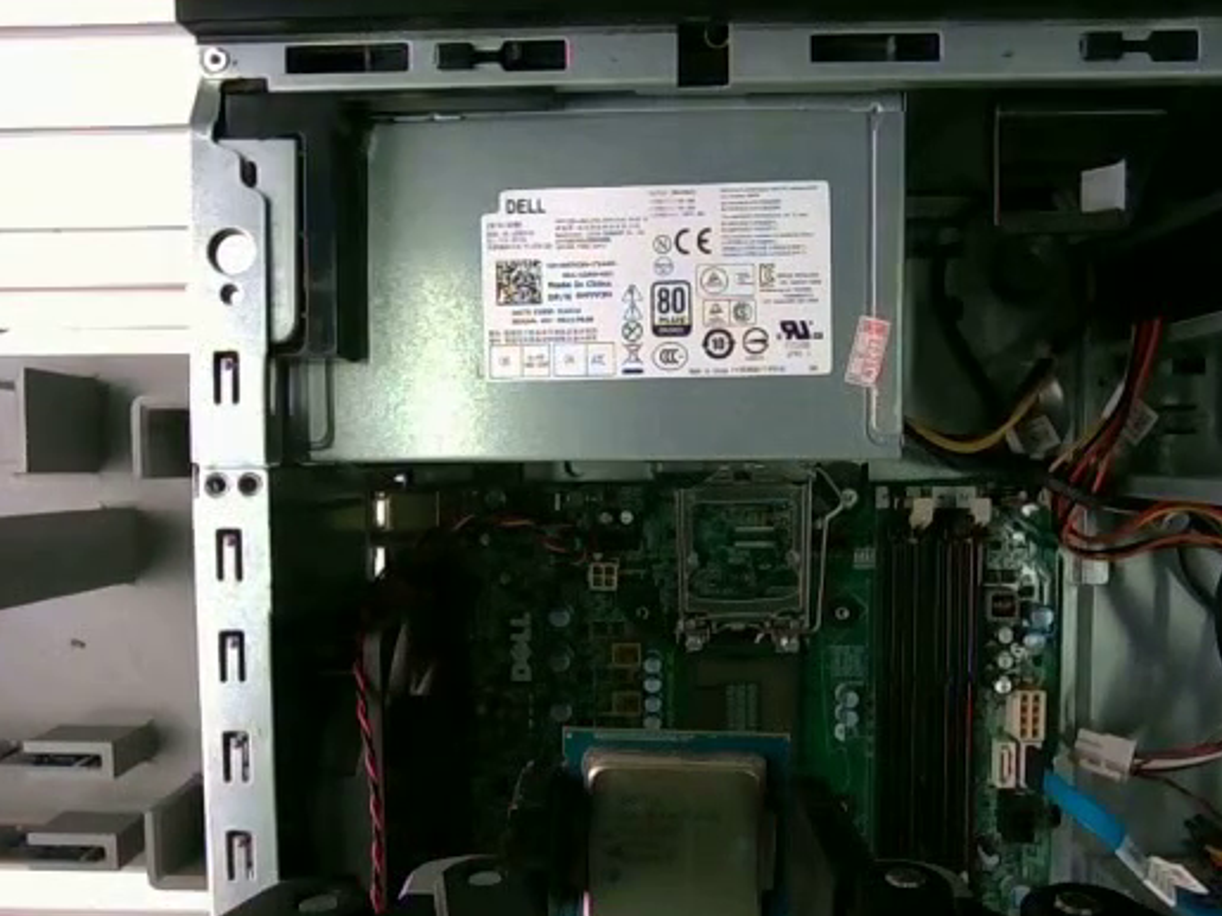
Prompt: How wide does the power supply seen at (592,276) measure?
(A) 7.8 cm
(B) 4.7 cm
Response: A

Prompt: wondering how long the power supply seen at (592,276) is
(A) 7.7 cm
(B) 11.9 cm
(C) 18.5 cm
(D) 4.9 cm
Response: B

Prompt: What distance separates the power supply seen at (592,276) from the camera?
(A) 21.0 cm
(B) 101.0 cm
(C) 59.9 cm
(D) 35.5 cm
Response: A

